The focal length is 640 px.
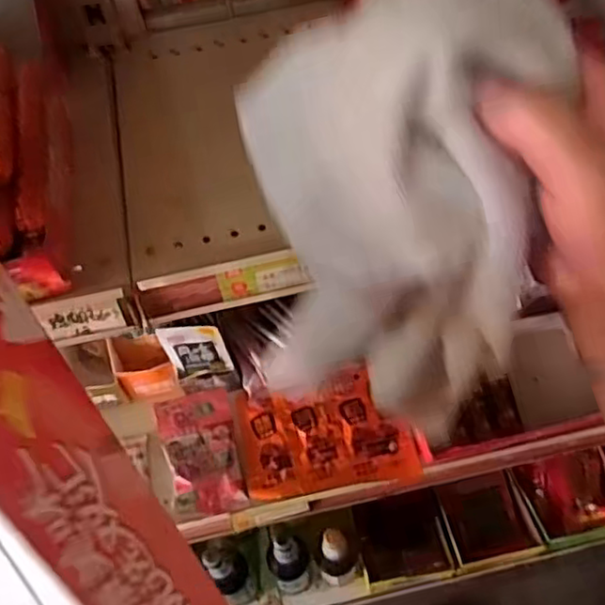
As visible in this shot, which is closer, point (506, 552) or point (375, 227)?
point (375, 227)

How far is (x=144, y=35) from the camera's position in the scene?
582 millimetres

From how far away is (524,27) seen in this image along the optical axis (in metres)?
0.216

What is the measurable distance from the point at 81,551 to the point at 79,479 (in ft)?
0.095

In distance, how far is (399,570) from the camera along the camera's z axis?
3.573ft

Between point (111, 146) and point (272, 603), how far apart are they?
0.876 metres

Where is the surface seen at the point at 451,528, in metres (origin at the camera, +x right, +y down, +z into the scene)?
(0.256, 0.389, 1.109)

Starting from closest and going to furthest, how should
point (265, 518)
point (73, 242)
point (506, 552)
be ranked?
point (73, 242) → point (265, 518) → point (506, 552)

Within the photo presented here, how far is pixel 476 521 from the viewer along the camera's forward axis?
1.105 m

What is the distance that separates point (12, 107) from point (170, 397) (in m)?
0.448

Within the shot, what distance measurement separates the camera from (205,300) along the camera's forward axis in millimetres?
449

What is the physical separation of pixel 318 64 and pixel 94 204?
0.291 metres

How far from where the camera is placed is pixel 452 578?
3.578 feet

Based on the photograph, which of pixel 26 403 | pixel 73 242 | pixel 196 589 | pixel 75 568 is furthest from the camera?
pixel 73 242

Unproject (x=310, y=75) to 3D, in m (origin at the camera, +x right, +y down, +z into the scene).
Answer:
(0.003, -0.081, 0.231)

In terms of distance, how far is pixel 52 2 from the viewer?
51.7 centimetres

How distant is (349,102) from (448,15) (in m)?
0.042

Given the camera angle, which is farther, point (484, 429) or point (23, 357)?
point (484, 429)

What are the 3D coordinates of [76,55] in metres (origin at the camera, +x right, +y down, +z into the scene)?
(-0.193, -0.210, 0.549)

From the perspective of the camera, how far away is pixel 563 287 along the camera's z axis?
0.260m

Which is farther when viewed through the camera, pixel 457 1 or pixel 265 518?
pixel 265 518

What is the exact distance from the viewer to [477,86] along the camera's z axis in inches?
8.49

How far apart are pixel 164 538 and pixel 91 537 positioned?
0.042m
